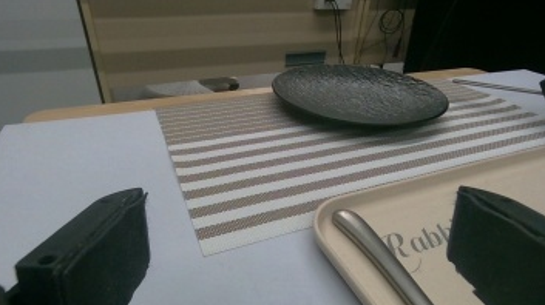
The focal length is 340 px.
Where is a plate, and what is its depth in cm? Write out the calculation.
Location: (360, 94)
Endpoints: (272, 84), (447, 105)
Span in pixels = √((447 − 272)² + (105 − 84)²) = 176 px
Actual span ≈ 20.0 cm
Distance from the camera = focal length × actual span / span in pixels = 340 × 20.0 / 176 = 38.6 cm
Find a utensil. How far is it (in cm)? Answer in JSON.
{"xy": [351, 224], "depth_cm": 22.3}
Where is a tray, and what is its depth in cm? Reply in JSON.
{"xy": [539, 176], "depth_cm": 28.8}
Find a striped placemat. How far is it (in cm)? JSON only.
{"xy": [266, 162], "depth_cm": 29.9}
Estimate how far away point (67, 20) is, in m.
1.12
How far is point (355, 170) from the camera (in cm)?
29.2
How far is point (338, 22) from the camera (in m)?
1.52
